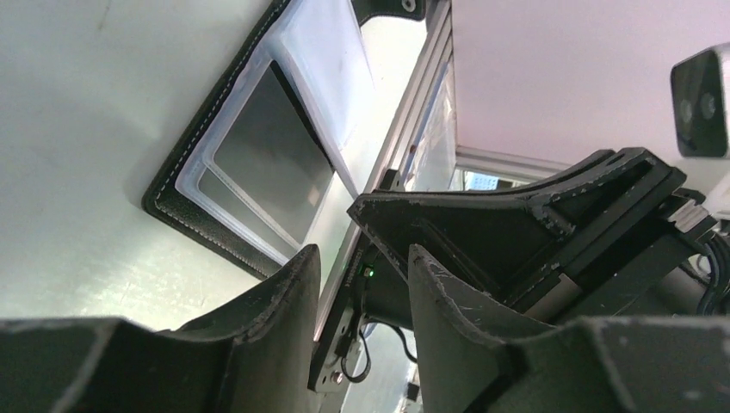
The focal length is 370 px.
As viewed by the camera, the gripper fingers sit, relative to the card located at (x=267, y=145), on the right.
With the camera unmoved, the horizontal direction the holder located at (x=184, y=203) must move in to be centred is right.
